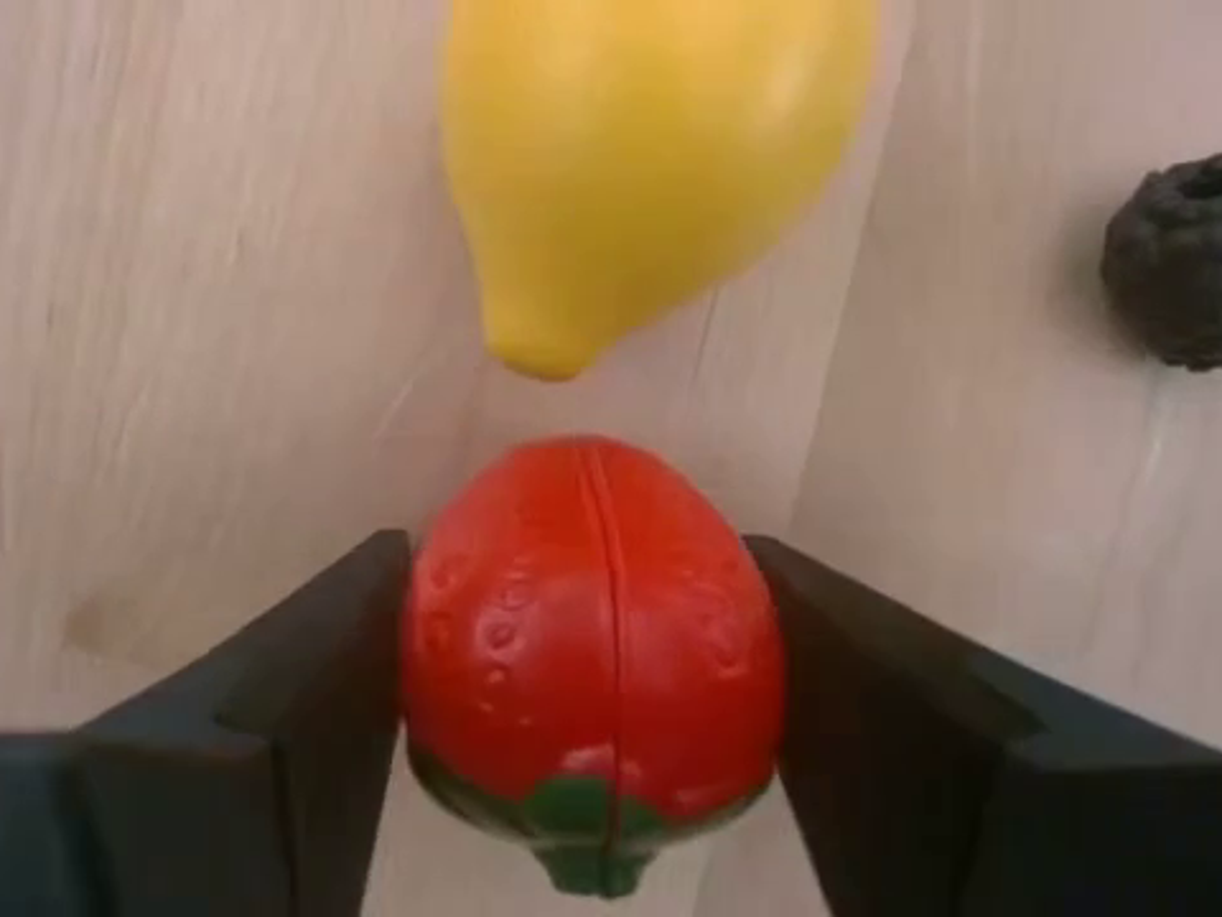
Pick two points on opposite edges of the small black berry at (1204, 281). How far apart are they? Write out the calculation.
Actual span ≈ 2.7 cm
Edge pixels: (1204, 159), (1204, 370)
Span in the image = 370 − 159 = 211 px
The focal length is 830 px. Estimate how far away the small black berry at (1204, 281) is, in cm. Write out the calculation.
Distance from the camera = focal length × actual span ÷ span in the image = 830 × 2.7 ÷ 211 = 10.6 cm
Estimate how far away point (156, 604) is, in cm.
11.2
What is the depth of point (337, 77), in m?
0.109
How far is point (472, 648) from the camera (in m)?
0.080
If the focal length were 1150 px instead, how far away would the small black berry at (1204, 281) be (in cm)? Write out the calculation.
Distance from the camera = focal length × actual span ÷ span in the image = 1150 × 2.7 ÷ 211 = 14.7 cm
